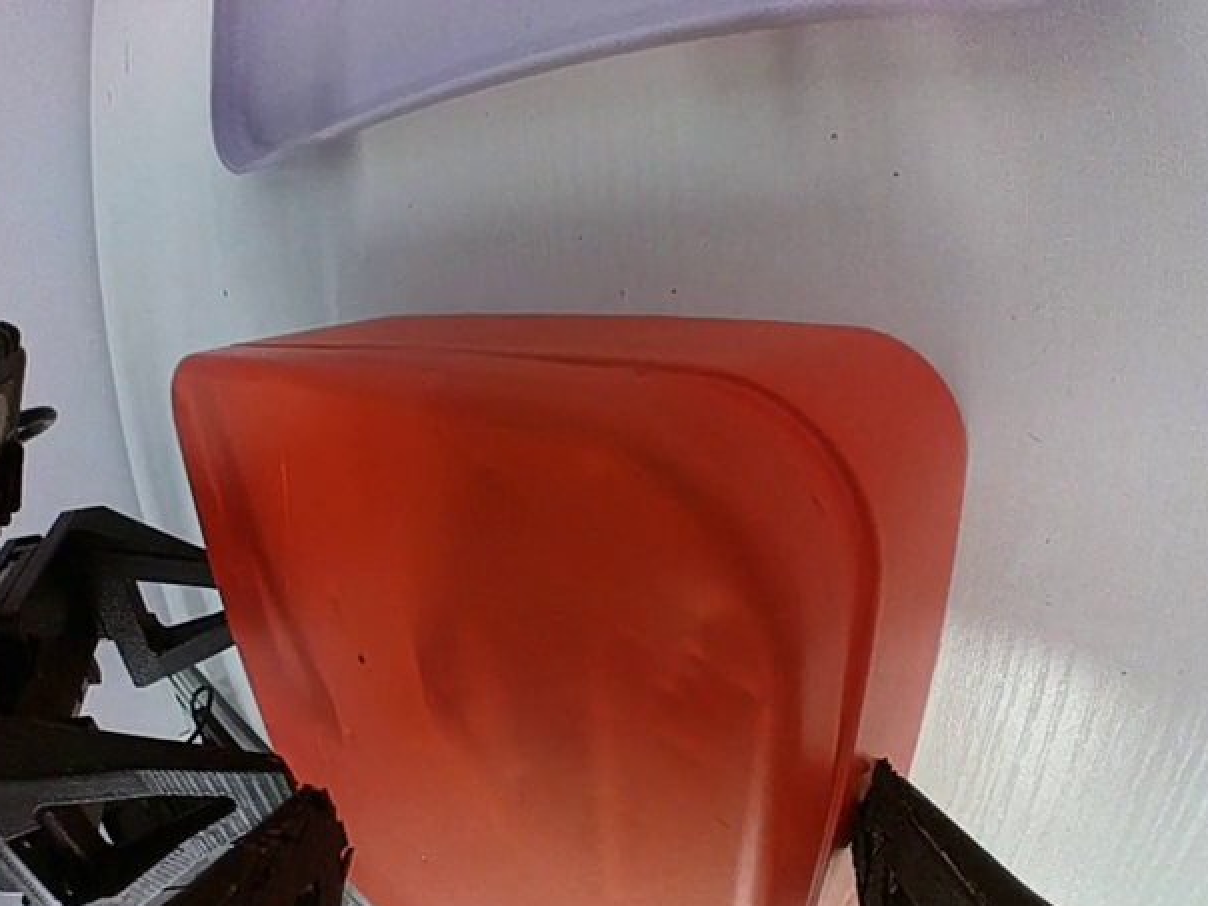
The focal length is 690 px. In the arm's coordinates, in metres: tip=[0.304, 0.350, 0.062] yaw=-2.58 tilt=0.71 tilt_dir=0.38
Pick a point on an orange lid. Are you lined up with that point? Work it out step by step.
Orange lid: at (585, 591)
Spot straight below the gripper: (604, 823)
Offset right in the picture ≈ -0.002 m
Offset up in the picture ≈ 0.040 m
Picture right, in the arm's axes = (cos(yaw), sin(yaw)) = (cos(-2.58), sin(-2.58)) = (-0.846, -0.533)
Picture up, in the arm's axes = (-sin(yaw), cos(yaw)) = (0.533, -0.846)
Move = offset right × picture right + offset up × picture up = -0.002 × (-0.846, -0.533) + 0.040 × (0.533, -0.846) = (0.023, -0.033) m
Target = tip + move = (0.304, 0.350) + (0.023, -0.033) = (0.327, 0.317) m
Distance to move = √(0.023² + (-0.033)²) = 0.040 m
Lined up (within 0.02 m)? 0.040 ≥ 0.02, so no
